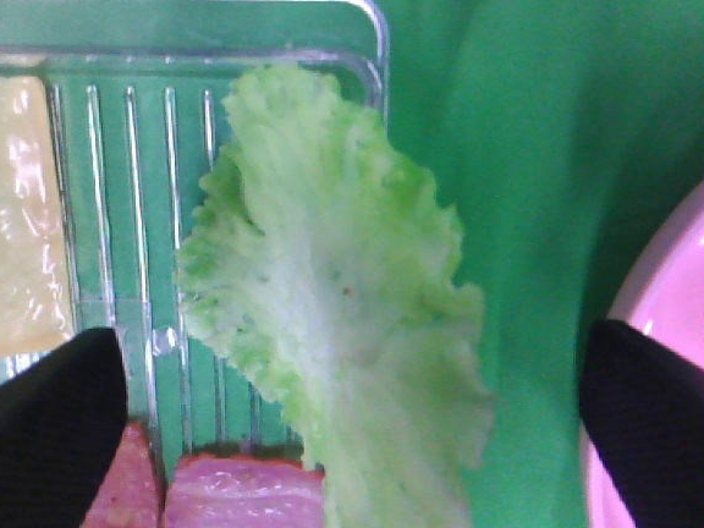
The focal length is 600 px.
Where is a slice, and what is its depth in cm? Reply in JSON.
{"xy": [16, 278], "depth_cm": 17.7}
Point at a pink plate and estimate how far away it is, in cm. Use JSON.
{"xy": [685, 286], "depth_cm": 16.5}
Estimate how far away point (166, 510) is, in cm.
19.5
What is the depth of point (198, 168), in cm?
17.5
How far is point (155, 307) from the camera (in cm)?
18.6
